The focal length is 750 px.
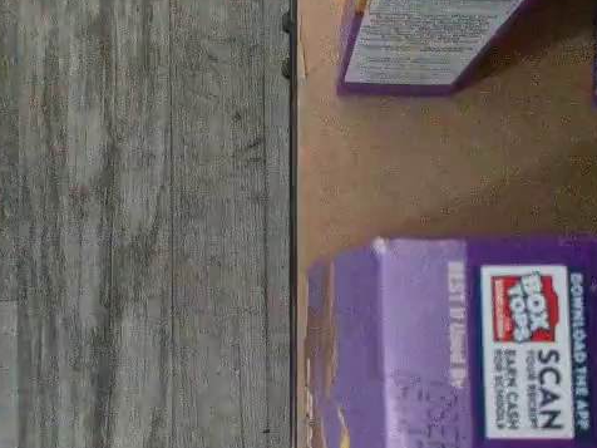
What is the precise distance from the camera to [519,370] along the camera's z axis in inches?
4.40

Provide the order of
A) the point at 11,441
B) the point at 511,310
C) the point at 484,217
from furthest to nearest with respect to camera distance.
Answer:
the point at 11,441 > the point at 484,217 > the point at 511,310

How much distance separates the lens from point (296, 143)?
12.54 inches

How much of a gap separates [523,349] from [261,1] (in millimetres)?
310

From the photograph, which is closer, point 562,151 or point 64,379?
point 562,151

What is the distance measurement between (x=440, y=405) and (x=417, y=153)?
0.21 metres

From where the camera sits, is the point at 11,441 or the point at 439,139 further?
the point at 11,441

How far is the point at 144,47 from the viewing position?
0.39 m

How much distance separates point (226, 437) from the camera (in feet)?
1.23

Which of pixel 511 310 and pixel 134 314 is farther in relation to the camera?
pixel 134 314

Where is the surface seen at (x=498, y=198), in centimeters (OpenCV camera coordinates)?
(8.3, -1.0, 31.4)

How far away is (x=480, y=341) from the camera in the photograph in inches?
4.41

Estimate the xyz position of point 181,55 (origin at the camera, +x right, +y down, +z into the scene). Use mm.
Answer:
(-59, -84, 386)

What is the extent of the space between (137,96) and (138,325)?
0.12m

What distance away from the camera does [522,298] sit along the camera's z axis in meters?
0.11

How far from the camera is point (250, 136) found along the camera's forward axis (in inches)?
15.13

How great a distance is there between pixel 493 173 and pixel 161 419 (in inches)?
7.85

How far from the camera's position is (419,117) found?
31.5 centimetres

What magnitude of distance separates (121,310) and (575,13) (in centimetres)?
24.7

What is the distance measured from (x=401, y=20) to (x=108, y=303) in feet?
0.73

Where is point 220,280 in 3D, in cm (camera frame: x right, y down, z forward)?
(-4.0, 2.8, 37.9)

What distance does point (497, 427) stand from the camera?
11.1 centimetres

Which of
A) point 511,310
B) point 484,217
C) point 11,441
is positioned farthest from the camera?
point 11,441
